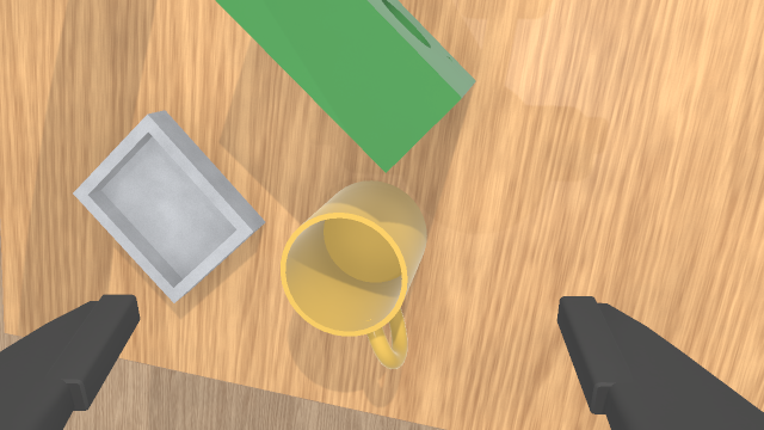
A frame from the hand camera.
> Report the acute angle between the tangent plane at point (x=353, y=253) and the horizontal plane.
0 degrees.
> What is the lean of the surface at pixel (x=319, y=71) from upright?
90 degrees.
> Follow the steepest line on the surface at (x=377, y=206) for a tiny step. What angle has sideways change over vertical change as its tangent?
0 degrees.
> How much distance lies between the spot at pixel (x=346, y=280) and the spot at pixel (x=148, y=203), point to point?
6 inches.
